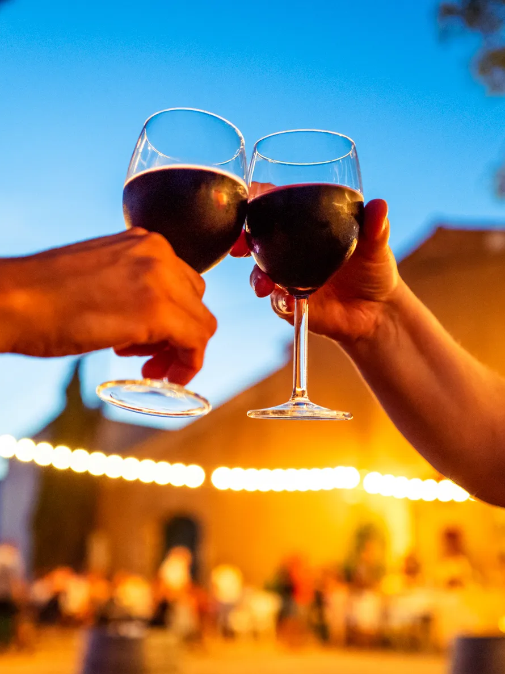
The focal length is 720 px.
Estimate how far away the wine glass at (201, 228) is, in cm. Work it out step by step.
Opposite edges: (196, 109), (155, 414)
True size ≈ 39.2 cm
Size in the image = √((196 - 155)² + (414 - 109)²) = 308 px
Distance = focal length · true size / size in the image = 720 · 39.2 / 308 = 91.6 cm
